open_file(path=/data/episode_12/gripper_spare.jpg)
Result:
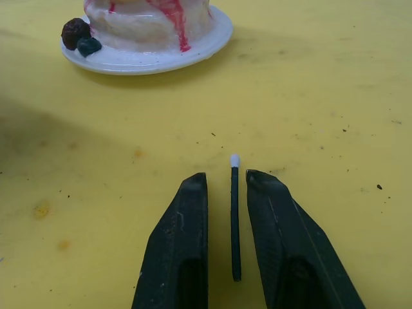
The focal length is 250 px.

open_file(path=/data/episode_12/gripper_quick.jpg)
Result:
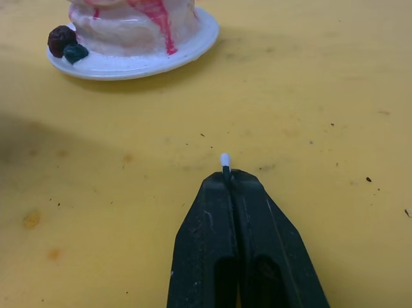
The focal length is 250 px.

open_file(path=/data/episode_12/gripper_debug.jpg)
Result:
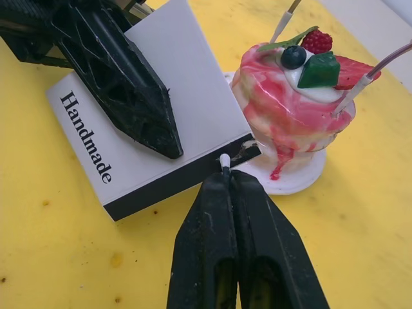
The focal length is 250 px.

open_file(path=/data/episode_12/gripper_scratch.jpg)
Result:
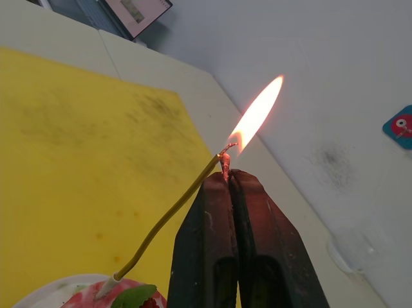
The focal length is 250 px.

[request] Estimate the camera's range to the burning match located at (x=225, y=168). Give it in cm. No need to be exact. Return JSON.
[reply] {"estimate_cm": 9}
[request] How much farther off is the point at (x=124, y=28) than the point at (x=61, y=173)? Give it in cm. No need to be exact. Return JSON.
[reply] {"estimate_cm": 84}
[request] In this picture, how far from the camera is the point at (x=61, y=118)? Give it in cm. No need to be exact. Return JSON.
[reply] {"estimate_cm": 31}
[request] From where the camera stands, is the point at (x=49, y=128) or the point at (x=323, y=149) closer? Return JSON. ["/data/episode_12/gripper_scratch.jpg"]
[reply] {"estimate": "point at (x=49, y=128)"}
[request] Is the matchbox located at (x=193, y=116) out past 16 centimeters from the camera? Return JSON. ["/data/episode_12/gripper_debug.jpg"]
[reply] {"estimate": false}
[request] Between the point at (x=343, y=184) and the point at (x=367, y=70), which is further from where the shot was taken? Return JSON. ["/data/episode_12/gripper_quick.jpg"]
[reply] {"estimate": "point at (x=367, y=70)"}
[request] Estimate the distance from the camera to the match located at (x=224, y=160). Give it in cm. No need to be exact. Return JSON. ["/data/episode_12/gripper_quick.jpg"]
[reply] {"estimate_cm": 11}
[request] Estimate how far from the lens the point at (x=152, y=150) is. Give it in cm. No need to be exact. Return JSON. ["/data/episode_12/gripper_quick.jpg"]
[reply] {"estimate_cm": 12}
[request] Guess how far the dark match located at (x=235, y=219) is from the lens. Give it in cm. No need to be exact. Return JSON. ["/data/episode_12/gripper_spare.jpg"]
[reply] {"estimate_cm": 9}
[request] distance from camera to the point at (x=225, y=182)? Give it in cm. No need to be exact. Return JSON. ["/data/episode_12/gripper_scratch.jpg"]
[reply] {"estimate_cm": 9}
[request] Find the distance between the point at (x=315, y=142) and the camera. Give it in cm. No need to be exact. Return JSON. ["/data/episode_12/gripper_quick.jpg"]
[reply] {"estimate_cm": 11}
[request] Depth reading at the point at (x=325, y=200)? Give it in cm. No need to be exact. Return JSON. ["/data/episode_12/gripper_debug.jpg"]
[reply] {"estimate_cm": 20}
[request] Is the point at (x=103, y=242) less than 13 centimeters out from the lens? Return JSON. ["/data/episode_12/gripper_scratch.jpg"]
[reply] {"estimate": false}
